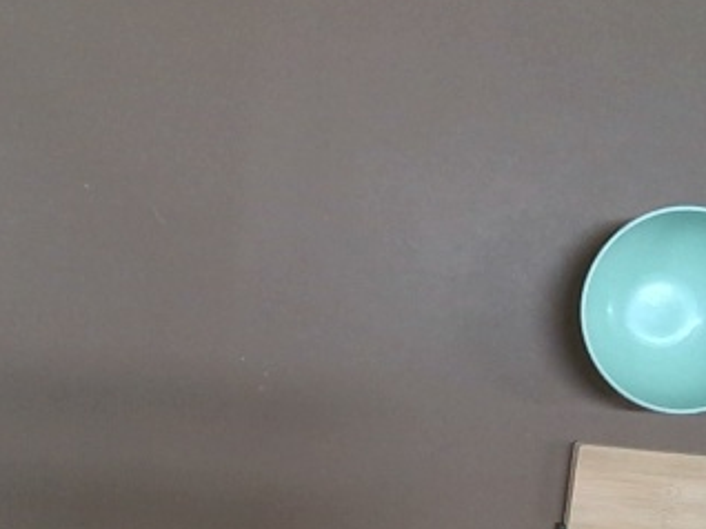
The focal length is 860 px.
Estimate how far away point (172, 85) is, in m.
0.59
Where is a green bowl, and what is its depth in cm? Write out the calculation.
Pixel: (687, 294)
Endpoints: (684, 207), (684, 412)
Size in pixels = 412 - 207 = 205 px
Actual size ~ 13.3 cm
Distance = focal length * actual size / size in pixels = 860 * 13.3 / 205 = 55.8 cm
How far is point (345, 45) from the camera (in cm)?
59.0
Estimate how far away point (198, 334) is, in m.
0.61
